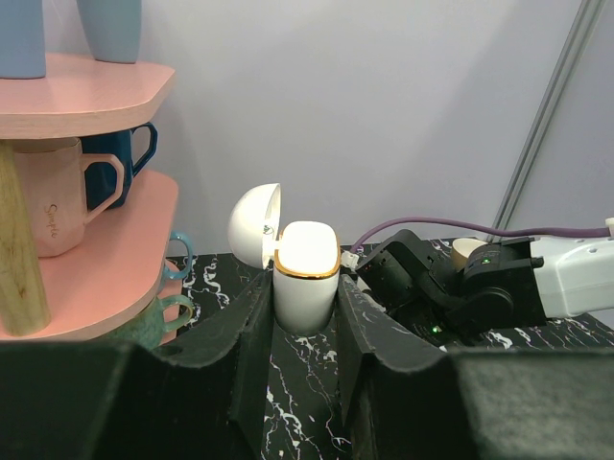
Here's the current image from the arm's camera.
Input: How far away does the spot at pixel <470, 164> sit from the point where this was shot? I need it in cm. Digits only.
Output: 90.1
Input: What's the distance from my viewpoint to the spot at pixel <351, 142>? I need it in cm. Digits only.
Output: 76.0
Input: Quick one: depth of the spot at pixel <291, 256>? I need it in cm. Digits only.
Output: 12.2
